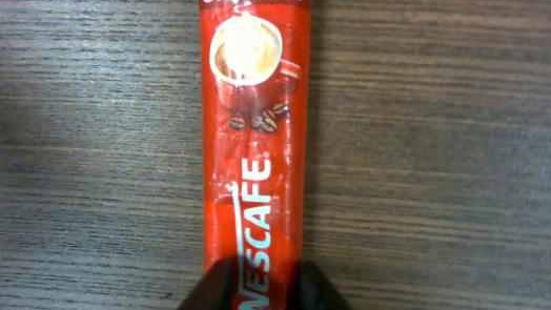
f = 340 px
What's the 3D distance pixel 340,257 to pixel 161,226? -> Best guess: 5.4 cm.
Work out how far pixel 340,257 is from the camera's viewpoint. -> Approximately 10.0 cm.
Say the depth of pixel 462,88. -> It's about 9.2 cm away.
